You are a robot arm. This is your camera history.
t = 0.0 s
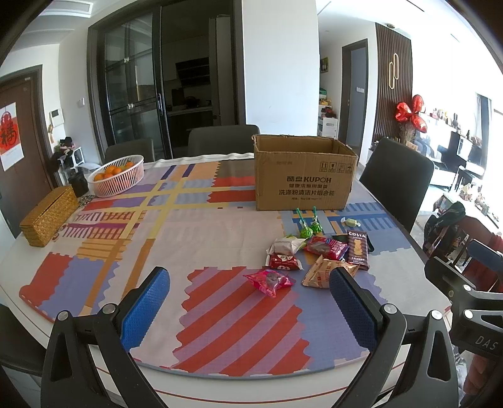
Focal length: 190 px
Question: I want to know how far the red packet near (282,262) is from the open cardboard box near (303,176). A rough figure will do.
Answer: about 20 cm

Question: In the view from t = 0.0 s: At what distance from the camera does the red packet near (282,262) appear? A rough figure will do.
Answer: about 31 cm

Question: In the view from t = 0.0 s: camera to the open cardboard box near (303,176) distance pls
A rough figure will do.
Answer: about 40 cm

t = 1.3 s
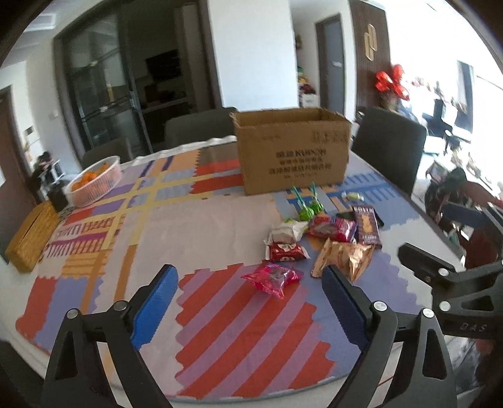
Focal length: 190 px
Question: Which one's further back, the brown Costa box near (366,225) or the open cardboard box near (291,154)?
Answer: the open cardboard box

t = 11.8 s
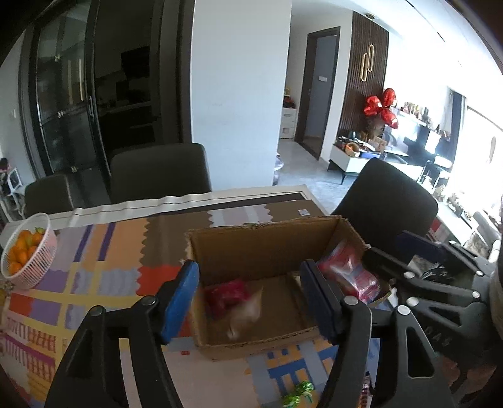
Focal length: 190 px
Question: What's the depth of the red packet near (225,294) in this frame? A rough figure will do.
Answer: about 28 cm

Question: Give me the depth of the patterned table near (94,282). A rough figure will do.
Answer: about 30 cm

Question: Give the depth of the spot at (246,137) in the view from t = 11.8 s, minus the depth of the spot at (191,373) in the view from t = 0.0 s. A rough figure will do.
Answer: 107 cm

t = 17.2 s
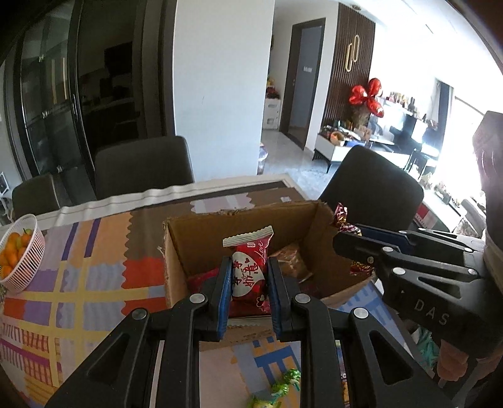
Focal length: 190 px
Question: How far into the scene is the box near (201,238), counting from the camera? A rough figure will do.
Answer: about 27 cm

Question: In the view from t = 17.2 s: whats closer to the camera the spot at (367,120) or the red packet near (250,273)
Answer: the red packet near (250,273)

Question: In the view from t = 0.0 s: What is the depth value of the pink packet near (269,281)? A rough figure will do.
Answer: about 26 cm

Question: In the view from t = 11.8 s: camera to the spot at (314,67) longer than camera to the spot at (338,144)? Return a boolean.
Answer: true

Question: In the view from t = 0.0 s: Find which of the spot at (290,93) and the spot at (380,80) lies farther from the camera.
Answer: the spot at (380,80)

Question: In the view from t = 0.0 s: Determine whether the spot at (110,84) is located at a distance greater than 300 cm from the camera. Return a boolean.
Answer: false

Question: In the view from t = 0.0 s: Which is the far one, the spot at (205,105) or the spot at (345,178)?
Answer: the spot at (205,105)

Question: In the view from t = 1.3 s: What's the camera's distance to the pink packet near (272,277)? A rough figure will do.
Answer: about 22 cm

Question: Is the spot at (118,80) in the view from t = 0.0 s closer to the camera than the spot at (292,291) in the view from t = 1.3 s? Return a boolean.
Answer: false

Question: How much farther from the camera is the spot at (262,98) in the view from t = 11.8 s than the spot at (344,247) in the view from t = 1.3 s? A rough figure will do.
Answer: 86 cm

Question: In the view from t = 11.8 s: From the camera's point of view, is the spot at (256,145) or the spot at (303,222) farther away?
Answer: the spot at (256,145)

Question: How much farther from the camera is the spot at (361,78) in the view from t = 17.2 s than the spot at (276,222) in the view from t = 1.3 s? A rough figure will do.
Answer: 143 cm

